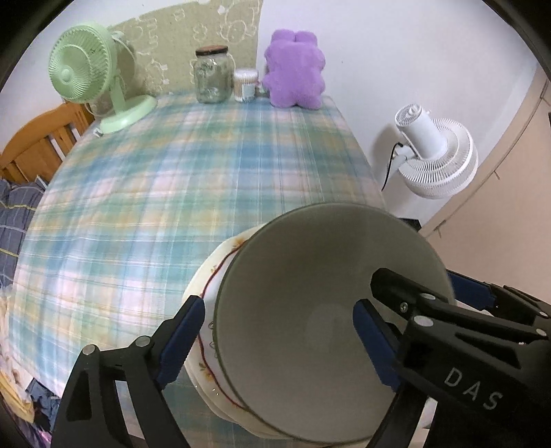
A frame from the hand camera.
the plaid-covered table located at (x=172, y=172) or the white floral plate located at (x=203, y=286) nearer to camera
The white floral plate, by the look of it.
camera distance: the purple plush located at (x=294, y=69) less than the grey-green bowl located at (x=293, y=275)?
No
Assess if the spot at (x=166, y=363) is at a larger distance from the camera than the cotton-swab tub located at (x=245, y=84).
No
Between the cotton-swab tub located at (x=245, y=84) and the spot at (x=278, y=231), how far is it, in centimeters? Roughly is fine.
The distance is about 43 centimeters.
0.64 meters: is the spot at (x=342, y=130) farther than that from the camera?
No
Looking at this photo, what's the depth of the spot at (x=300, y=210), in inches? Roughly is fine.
Approximately 5 inches.
